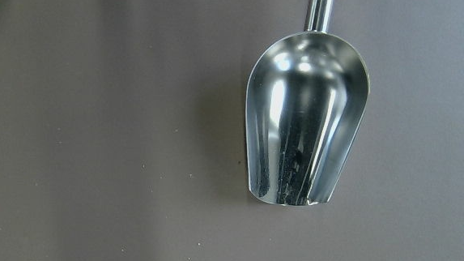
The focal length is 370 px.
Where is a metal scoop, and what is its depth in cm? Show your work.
Position in the image: (308, 83)
Edges: (253, 69), (365, 102)
Span in pixels = sqrt((365 - 253)^2 + (102 - 69)^2) = 117 px
Real span ≈ 9.4 cm
Distance = focal length * real span / span in pixels = 370 * 9.4 / 117 = 29.7 cm
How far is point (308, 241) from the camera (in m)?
0.342
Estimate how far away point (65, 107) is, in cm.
33.6
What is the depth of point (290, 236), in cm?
34.2
